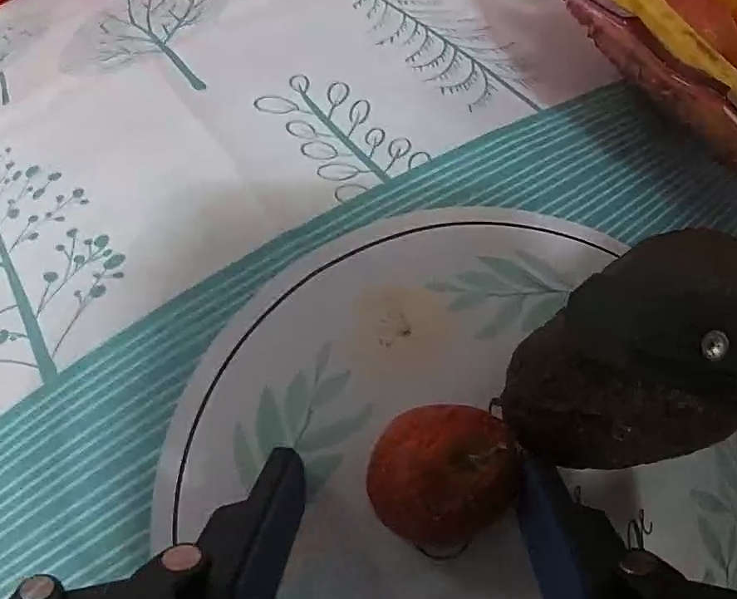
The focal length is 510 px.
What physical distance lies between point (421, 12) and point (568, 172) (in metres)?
0.121

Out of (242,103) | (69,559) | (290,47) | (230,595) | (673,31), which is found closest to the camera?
(230,595)

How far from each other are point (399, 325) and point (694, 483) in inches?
4.09

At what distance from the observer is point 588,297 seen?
10.2 centimetres

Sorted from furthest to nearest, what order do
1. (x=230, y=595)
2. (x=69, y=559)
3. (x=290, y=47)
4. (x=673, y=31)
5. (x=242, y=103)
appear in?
(x=290, y=47), (x=242, y=103), (x=673, y=31), (x=69, y=559), (x=230, y=595)

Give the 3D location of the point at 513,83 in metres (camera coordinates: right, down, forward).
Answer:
(0.063, -0.097, 0.206)

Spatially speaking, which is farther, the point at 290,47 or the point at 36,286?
the point at 290,47

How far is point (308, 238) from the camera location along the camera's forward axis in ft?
0.524

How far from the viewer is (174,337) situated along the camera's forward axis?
0.141 m

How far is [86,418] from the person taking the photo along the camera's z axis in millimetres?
128

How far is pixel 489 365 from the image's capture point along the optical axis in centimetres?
14.1

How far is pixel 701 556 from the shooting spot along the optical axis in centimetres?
11.4

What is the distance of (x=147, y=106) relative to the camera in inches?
7.45

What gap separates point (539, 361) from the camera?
0.369 ft

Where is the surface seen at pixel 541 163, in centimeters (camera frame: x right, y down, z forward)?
(6.5, -5.3, 18.2)

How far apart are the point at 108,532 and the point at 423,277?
0.386 feet

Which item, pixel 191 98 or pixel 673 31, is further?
pixel 191 98

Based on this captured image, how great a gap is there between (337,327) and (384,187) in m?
0.055

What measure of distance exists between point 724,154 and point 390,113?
12.7 cm

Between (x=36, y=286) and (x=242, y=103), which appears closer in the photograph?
(x=36, y=286)

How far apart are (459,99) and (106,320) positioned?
0.157 meters

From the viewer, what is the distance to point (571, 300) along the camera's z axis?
0.107 meters

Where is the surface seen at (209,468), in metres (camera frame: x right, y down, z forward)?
(-0.042, 0.043, 0.124)
